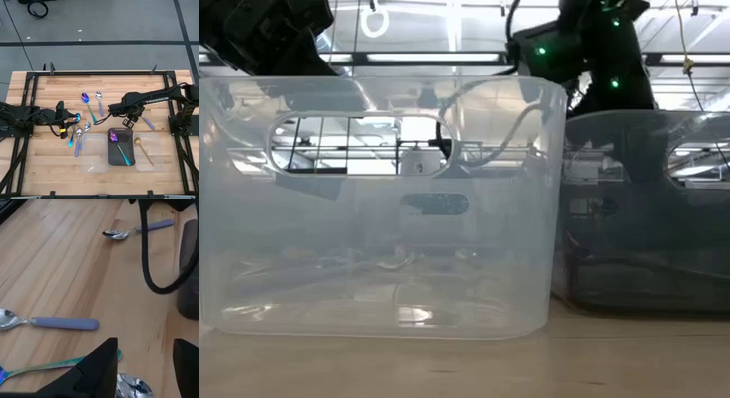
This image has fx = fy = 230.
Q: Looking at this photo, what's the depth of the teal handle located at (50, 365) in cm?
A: 28.8 cm
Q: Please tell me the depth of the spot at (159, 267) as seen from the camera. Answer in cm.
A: 40.2 cm
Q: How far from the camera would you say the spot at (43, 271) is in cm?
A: 42.3 cm
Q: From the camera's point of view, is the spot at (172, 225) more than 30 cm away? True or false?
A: True
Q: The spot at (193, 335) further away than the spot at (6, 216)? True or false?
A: False
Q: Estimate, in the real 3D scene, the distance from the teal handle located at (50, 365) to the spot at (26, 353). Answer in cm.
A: 4.1 cm
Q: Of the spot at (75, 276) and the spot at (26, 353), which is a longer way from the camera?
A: The spot at (75, 276)
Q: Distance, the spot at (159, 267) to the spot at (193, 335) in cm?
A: 15.0 cm
